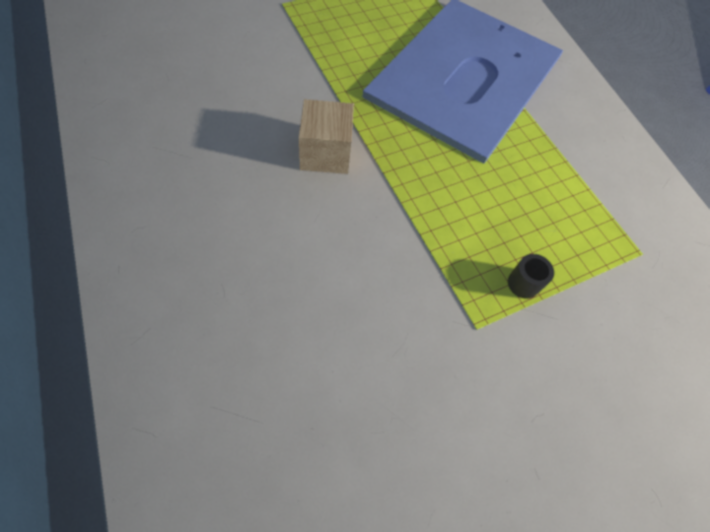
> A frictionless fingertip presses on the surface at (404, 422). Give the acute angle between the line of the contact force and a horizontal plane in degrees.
90°
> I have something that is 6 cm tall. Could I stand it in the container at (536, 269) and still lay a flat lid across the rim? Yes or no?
No
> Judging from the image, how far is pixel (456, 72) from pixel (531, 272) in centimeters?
28 cm
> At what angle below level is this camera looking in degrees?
62°
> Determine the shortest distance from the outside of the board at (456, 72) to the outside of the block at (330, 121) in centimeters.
6 cm
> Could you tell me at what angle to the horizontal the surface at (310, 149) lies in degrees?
90°
